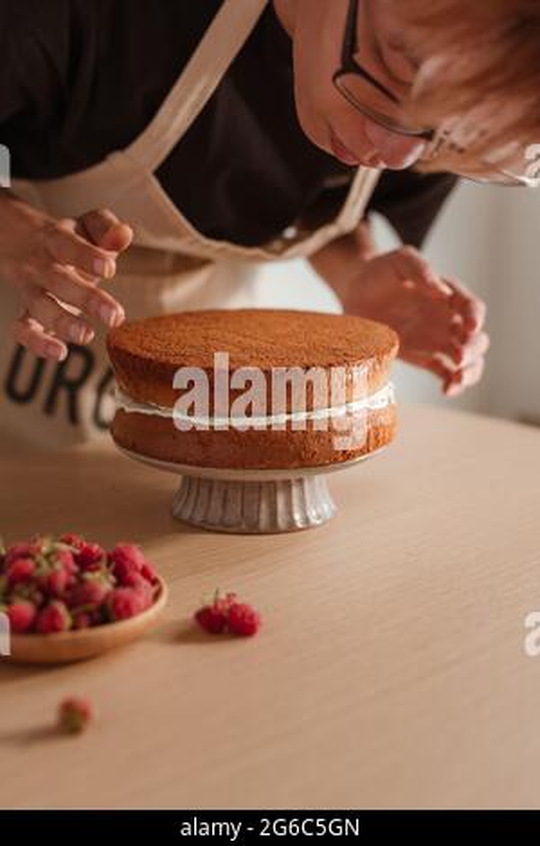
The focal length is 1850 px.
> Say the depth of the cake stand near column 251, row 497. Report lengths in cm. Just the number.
123.2
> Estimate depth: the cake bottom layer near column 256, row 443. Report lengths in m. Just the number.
1.185
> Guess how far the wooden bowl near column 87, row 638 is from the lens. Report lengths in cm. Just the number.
102.8
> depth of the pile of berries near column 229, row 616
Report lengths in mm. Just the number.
1080
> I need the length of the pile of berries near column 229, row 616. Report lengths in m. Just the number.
0.037
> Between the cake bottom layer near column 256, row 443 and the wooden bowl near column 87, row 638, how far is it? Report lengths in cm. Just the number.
21.1
